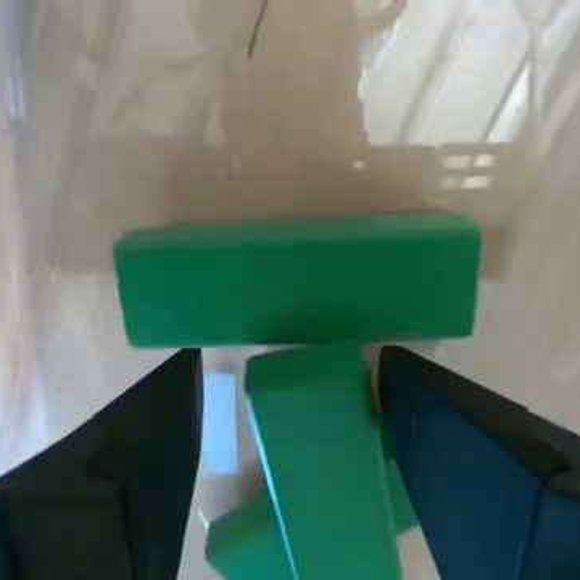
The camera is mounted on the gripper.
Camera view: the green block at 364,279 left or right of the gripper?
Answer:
Right
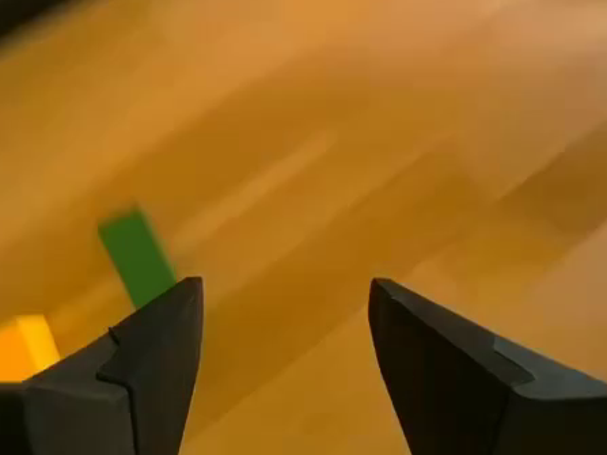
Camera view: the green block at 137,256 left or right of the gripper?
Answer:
Left
